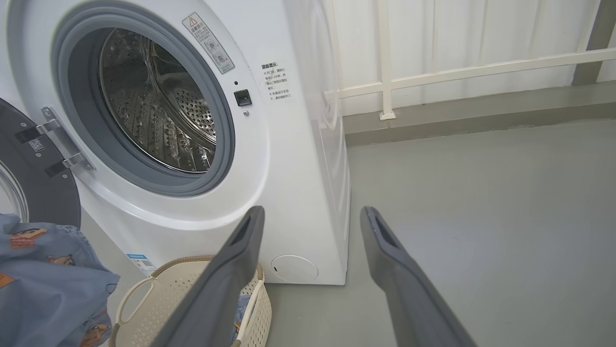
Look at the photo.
<question>At what distance from the camera does the white rail at pixel 458,70 appear (centimeters)? No need to be exact. Answer in a sentence.</question>
<answer>It's about 101 centimetres away.</answer>
<question>how far the spot at 254,43 from the white rail at pixel 458,70
Report lengths in centimeters. No need to be exact. Answer in a sentence.</question>
<answer>The distance is about 103 centimetres.</answer>
<question>Which is at a greater distance from the camera, the spot at 531,315 or the spot at 132,84? Answer in a sentence.</question>
<answer>The spot at 132,84 is further.</answer>
<question>Which is farther from the spot the photo was taken from, the spot at 254,43 or the spot at 476,154? Answer in a sentence.</question>
<answer>That's the spot at 476,154.</answer>
